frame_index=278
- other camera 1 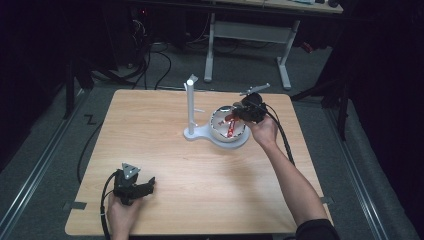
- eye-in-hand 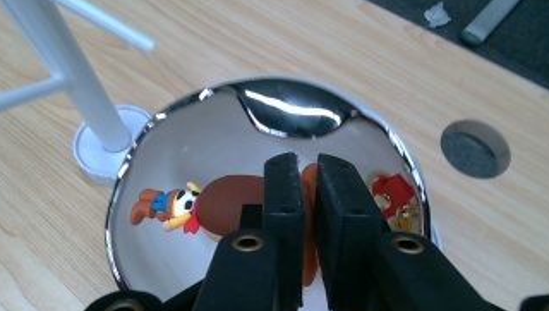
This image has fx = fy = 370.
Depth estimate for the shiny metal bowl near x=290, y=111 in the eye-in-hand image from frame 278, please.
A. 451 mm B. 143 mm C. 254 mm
B.
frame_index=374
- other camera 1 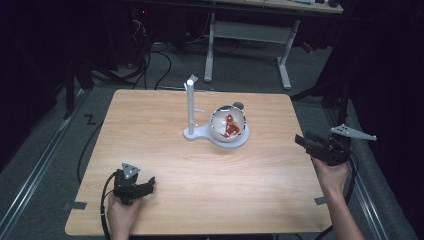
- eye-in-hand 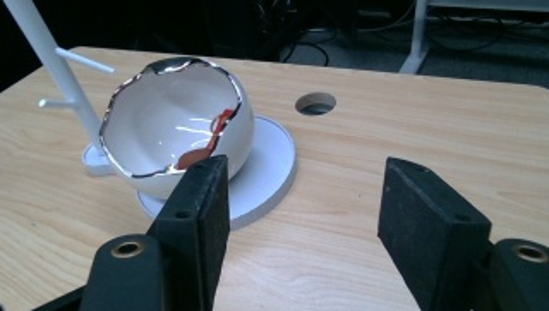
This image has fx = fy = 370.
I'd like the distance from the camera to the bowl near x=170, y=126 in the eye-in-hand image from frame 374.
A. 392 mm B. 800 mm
A.
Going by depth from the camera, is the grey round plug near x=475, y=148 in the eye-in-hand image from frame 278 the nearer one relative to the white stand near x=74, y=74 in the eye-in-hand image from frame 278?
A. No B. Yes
A.
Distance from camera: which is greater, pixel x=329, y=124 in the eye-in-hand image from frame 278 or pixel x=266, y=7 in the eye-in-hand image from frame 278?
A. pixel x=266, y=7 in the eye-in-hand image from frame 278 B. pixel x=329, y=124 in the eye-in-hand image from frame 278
A.
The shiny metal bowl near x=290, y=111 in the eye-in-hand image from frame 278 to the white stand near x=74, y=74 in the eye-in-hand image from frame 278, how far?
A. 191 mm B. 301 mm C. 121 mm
C.
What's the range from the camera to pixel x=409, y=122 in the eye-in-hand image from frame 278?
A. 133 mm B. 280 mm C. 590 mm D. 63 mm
B.
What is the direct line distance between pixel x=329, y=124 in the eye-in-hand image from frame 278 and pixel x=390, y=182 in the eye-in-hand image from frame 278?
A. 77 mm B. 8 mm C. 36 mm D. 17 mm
C.
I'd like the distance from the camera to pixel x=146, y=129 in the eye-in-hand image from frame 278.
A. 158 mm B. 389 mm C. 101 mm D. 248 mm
A.
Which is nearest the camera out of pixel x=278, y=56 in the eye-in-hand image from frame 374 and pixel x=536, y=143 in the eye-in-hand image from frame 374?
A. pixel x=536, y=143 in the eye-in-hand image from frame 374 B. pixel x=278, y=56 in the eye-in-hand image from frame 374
A.
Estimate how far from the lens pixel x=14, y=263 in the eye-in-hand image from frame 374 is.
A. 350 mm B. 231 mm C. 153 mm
A.
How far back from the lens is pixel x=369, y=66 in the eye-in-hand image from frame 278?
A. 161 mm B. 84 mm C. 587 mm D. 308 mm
D.
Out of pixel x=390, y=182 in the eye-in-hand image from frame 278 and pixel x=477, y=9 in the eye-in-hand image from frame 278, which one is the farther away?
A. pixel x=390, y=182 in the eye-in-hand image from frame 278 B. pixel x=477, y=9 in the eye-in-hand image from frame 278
B.
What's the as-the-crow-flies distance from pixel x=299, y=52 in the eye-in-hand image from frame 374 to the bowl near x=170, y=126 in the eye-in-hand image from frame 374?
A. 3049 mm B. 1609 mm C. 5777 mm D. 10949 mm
B.
